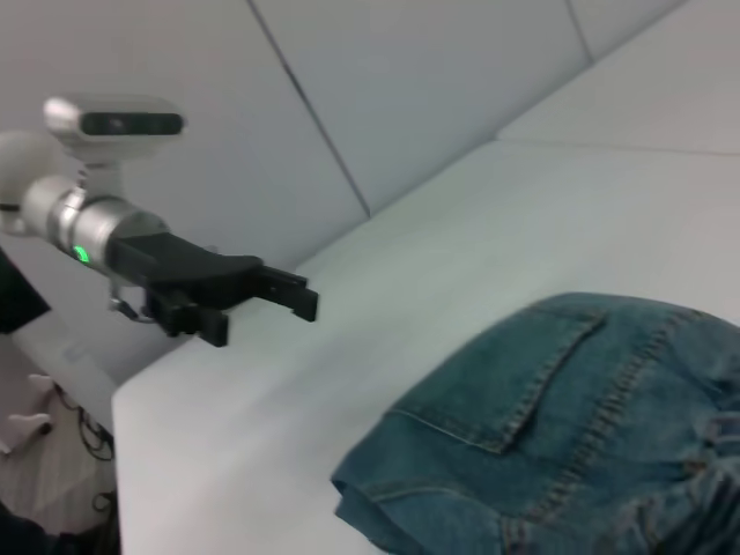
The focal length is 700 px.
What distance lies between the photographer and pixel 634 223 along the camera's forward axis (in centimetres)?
60.8

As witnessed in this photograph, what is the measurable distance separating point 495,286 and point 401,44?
40.8 cm

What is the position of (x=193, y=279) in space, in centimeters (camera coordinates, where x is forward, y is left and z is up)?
(45.4, 11.9, 0.0)

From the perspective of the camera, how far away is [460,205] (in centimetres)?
83.6

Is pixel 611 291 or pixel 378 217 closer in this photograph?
pixel 611 291

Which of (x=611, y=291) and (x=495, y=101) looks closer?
(x=611, y=291)

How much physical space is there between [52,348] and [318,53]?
40.75 inches

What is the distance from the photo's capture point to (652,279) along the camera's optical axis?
528mm

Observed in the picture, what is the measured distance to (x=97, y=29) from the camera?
30.14 inches

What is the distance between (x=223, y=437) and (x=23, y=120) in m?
0.413

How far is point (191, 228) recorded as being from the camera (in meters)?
0.864

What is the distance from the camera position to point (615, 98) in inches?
34.45

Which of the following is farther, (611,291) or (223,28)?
(223,28)

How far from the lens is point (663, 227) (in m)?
0.581

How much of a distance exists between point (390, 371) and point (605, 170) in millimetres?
316

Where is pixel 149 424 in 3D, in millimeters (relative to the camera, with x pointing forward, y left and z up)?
(748, 242, -155)

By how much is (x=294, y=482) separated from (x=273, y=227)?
0.435m

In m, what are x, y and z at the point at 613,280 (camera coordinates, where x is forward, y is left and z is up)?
(0.553, -0.185, -0.001)

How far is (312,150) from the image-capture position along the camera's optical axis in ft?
2.922

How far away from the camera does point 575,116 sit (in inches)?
35.13

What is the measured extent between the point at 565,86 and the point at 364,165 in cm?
32.0
